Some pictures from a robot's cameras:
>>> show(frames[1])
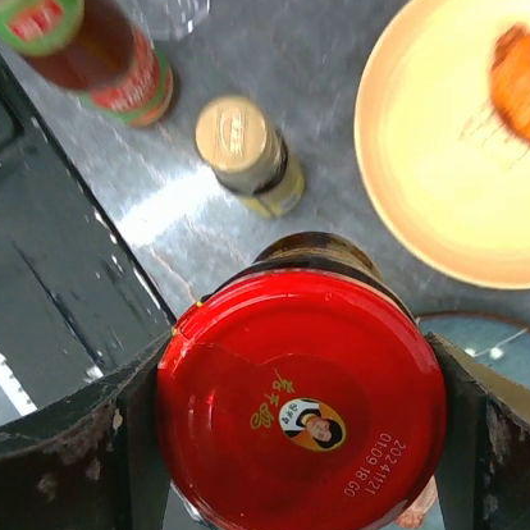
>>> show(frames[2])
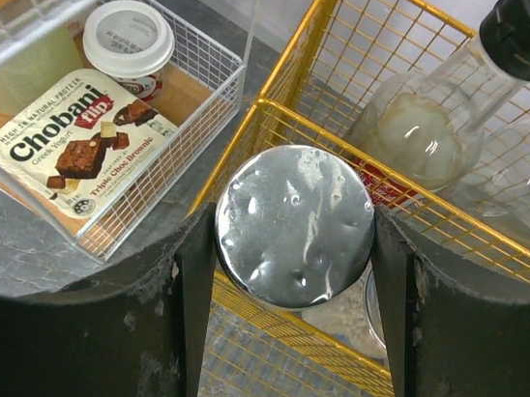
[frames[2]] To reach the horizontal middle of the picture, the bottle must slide left.
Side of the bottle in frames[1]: left.
